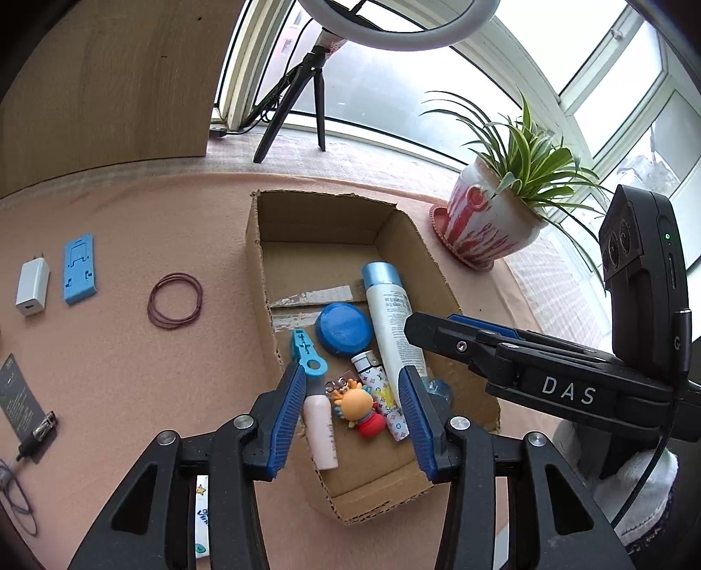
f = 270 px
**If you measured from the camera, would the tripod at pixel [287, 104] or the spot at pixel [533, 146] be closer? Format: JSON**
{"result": "spot at pixel [533, 146]"}

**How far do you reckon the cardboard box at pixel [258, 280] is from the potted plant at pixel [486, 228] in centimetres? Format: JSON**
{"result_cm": 31.0}

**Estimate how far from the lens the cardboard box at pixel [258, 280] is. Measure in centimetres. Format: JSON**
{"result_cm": 18.0}

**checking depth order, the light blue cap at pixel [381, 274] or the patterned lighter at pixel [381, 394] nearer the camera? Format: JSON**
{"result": "patterned lighter"}

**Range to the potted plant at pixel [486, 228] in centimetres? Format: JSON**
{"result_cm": 33.6}

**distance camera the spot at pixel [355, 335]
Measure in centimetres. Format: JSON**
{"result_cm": 23.2}

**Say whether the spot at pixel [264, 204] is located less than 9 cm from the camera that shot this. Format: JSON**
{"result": false}

